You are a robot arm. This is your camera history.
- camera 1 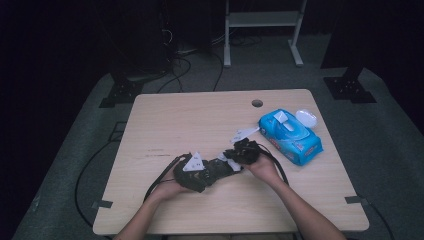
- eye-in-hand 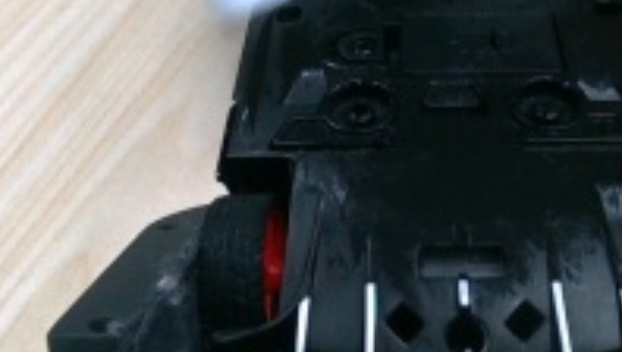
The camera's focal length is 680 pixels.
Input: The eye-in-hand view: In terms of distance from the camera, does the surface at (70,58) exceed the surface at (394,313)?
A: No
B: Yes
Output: B
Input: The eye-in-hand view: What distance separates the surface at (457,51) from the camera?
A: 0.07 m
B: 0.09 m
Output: B
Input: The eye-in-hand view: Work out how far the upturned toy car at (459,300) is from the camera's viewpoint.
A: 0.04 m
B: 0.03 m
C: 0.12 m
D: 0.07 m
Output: D
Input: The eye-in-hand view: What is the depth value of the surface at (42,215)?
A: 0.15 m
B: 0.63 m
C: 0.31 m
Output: A
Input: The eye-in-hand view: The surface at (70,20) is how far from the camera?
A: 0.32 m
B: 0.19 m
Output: B
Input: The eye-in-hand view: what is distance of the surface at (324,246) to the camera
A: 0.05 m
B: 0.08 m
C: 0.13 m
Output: B
